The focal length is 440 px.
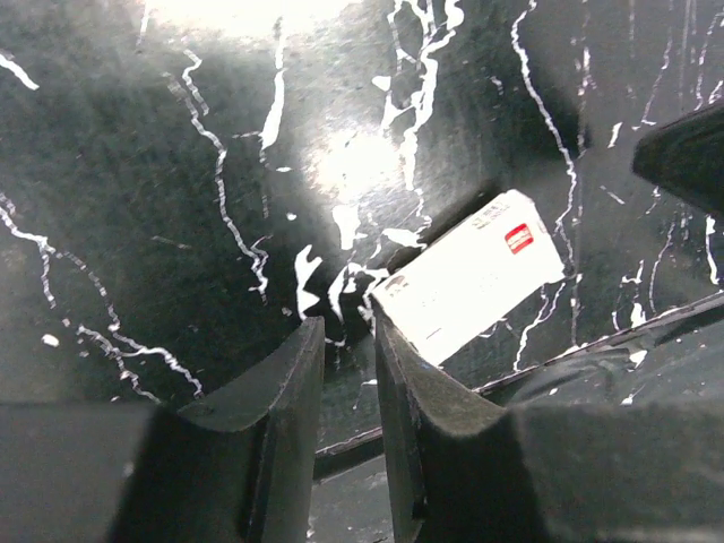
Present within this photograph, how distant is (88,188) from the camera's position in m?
0.12

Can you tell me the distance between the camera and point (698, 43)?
0.15 meters

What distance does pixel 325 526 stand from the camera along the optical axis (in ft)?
0.65

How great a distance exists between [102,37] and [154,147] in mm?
26

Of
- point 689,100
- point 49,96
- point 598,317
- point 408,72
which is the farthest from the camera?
point 598,317

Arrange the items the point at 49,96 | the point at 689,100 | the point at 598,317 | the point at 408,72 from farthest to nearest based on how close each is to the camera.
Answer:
the point at 598,317, the point at 689,100, the point at 408,72, the point at 49,96

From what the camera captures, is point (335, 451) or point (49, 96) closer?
point (49, 96)

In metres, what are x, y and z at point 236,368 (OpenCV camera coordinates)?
(-0.039, 0.031, 0.149)

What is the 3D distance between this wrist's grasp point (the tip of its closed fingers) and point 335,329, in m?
0.006

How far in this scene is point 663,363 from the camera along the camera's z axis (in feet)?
0.72

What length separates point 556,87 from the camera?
0.14 m

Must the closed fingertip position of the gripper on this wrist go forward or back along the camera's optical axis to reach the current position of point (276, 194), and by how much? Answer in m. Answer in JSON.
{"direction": "back", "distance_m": 0.020}

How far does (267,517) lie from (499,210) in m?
0.11

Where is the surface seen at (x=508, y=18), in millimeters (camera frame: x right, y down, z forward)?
(45, -74, 127)

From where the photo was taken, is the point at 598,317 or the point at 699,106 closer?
the point at 699,106

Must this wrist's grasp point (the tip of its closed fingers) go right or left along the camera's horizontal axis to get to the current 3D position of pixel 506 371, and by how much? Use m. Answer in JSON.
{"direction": "right", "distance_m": 0.066}

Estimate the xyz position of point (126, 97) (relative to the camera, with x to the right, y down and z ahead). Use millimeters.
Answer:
(-56, -44, 109)

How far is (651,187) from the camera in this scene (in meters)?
0.17

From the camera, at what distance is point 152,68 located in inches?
4.24

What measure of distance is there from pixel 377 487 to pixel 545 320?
10.4 cm

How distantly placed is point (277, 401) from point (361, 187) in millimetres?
76

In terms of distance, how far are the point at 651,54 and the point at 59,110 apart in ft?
0.58

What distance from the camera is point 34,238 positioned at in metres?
0.12

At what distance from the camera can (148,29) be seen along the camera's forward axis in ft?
0.34

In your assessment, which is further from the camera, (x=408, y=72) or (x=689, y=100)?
(x=689, y=100)

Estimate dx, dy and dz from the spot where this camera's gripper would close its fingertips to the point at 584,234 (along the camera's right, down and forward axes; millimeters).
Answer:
(90, -33, 18)

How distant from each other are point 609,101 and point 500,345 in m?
0.10
